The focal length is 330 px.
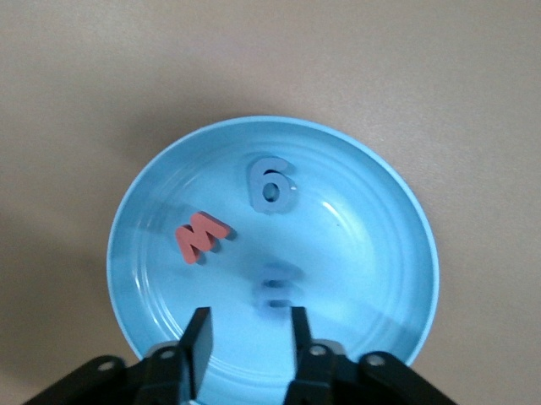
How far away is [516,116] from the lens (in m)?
0.184

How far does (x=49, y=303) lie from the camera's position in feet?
0.777

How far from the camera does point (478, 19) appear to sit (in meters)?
0.177

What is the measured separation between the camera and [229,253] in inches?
8.37

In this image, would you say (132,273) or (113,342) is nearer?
(132,273)

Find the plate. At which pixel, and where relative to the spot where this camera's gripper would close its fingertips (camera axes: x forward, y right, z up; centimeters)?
(372, 254), offset (4.0, 7.3, 2.8)

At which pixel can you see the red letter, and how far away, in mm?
(204, 237), 205 mm

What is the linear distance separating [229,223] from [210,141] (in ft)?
0.176

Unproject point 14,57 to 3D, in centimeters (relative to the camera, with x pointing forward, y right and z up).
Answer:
(20.3, -16.1, 9.2)

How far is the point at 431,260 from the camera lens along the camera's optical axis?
7.10 inches

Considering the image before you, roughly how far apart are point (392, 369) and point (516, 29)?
0.189 metres

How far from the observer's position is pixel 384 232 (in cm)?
19.8

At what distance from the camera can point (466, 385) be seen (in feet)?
0.720

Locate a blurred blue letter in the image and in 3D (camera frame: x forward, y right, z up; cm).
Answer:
(278,288), at (21.3, 0.4, -5.5)

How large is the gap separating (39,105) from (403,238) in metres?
0.243

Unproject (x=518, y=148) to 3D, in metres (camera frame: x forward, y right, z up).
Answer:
(0.187, 0.143, 0.032)

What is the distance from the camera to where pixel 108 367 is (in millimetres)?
106

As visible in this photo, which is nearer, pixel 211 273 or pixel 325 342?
pixel 325 342

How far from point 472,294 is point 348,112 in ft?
0.460

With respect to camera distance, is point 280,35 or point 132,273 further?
point 132,273
